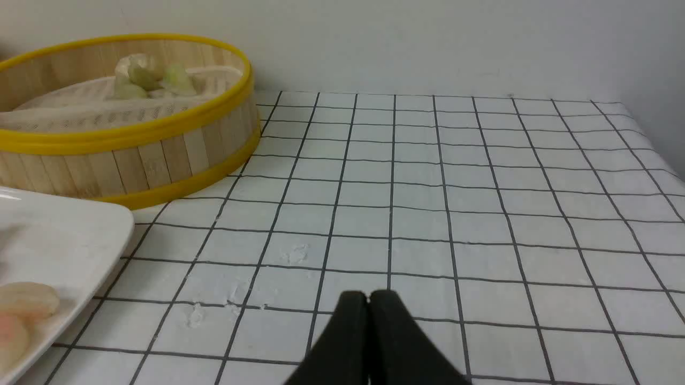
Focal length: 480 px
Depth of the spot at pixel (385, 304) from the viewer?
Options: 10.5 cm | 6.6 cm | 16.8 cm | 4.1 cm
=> 10.5 cm
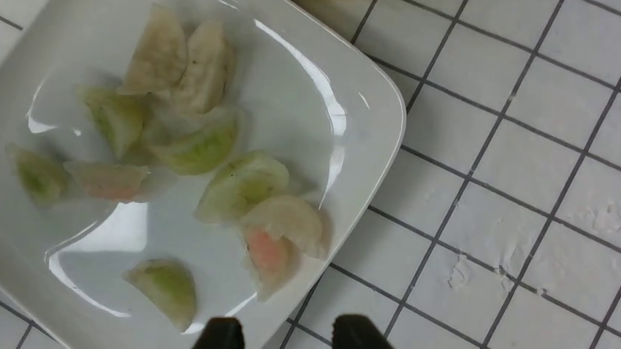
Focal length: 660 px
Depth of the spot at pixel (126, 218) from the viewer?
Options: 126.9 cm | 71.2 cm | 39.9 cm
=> 39.9 cm
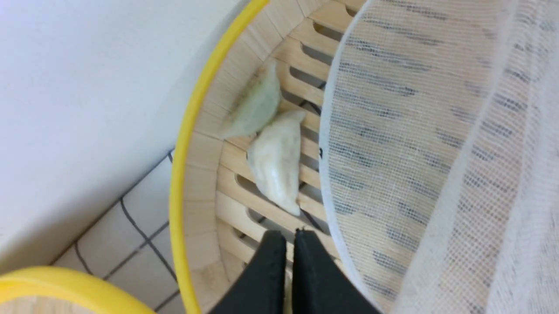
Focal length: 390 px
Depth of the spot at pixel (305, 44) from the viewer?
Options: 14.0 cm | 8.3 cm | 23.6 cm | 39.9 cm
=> 23.6 cm
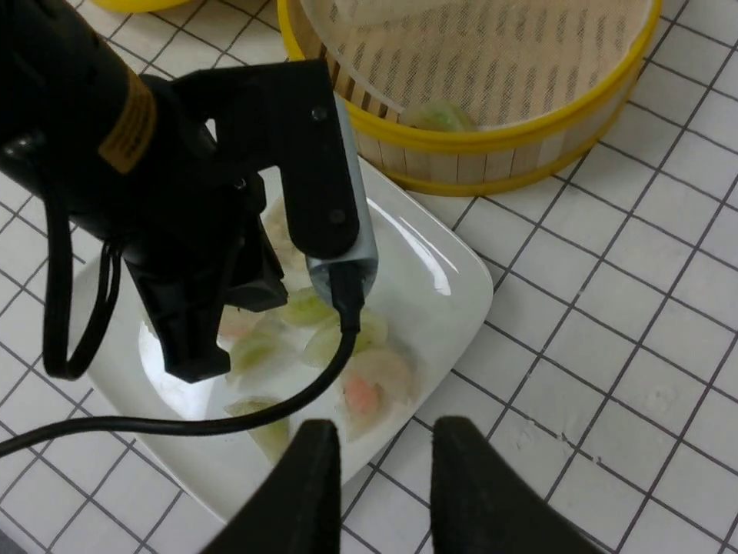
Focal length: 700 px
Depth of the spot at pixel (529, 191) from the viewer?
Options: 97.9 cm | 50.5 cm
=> 50.5 cm
